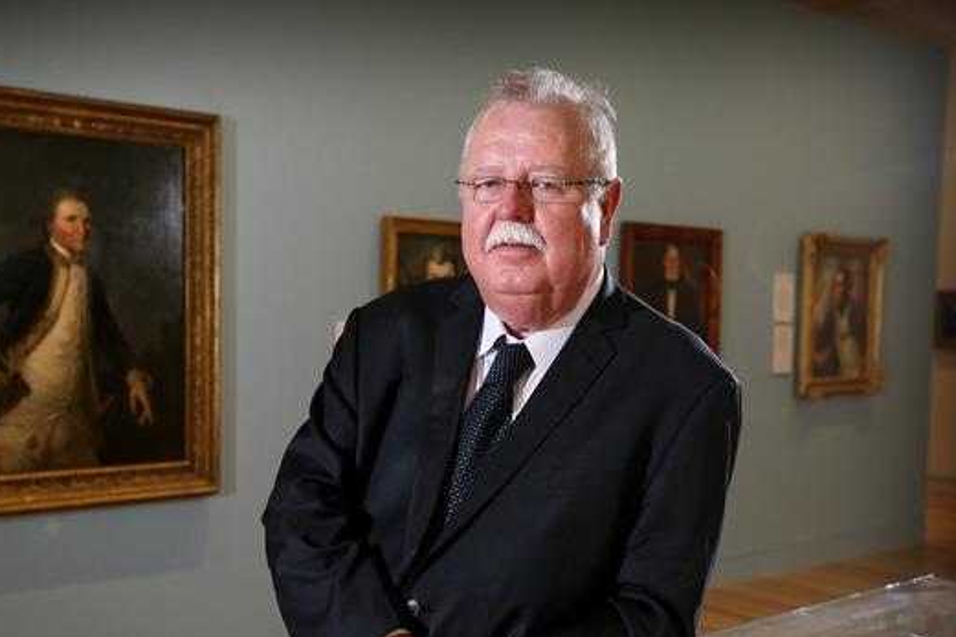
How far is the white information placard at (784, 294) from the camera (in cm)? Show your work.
Edges: (784, 271), (784, 322)
Real size ≈ 37.7 cm
Size in the image = 322 - 271 = 51 px
Focal length ≈ 980 px
Depth = focal length × real size / size in the image = 980 × 37.7 / 51 = 724.4 cm
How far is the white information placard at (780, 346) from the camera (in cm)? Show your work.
Edges: (783, 323), (781, 375)
Real size ≈ 38.0 cm
Size in the image = √((783 - 781)² + (375 - 323)²) = 52 px
Depth = focal length × real size / size in the image = 980 × 38.0 / 52 = 716.2 cm
